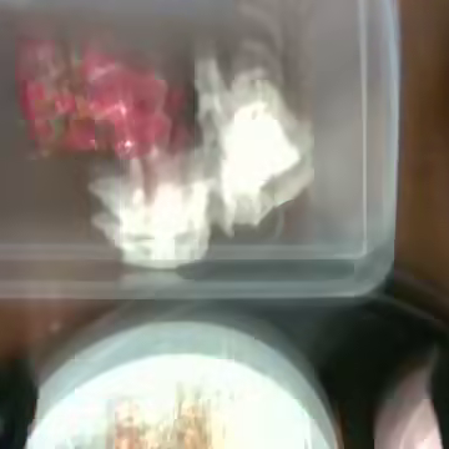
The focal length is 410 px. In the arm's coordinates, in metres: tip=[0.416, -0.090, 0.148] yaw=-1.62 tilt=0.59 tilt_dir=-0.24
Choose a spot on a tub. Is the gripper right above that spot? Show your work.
Tub: pixel (372, 149)
Spot straight below the gripper: (203, 311)
Error right in the image ~ 0.113 m
Error up in the image ~ 0.107 m
Image right, in the arm's axes = (cos(yaw), sin(yaw)) = (cos(-1.62), sin(-1.62)) = (-0.049, -0.999)
Image up, in the arm's axes = (-sin(yaw), cos(yaw)) = (0.999, -0.049)
Move = error right * image right + error up * image up = 0.113 * (-0.049, -0.999) + 0.107 * (0.999, -0.049) = (0.101, -0.118) m
Target = tip + move = (0.416, -0.090) + (0.101, -0.118) = (0.517, -0.208) m
Distance to move = sqrt(0.101**2 + (-0.118)**2) = 0.155 m
Lined up (within 0.02 m)? 0.155 >= 0.02, so no
